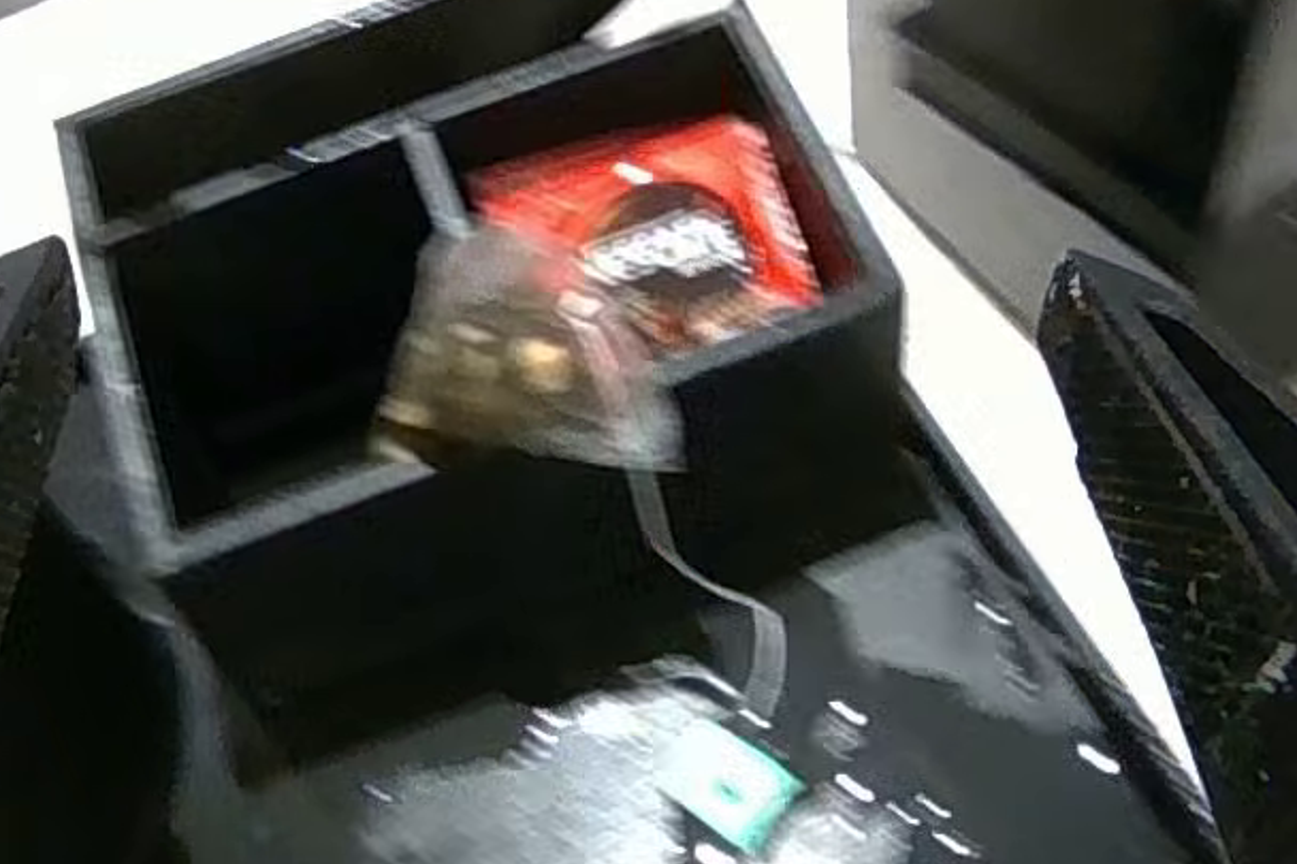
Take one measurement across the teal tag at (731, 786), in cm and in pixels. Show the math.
Physical size ≈ 2.4 cm
Edges: (674, 746), (777, 819)
Apparent size = √((777 − 674)² + (819 − 746)²) = 126 px
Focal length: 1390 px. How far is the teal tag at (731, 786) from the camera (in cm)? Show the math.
Distance = focal length × physical size ÷ apparent size = 1390 × 2.4 ÷ 126 = 26.5 cm
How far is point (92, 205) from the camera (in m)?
0.32
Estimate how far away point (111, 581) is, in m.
0.32
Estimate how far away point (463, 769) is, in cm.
29.1
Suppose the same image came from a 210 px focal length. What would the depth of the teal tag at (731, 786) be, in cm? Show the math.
Distance = focal length × physical size ÷ apparent size = 210 × 2.4 ÷ 126 = 4.0 cm
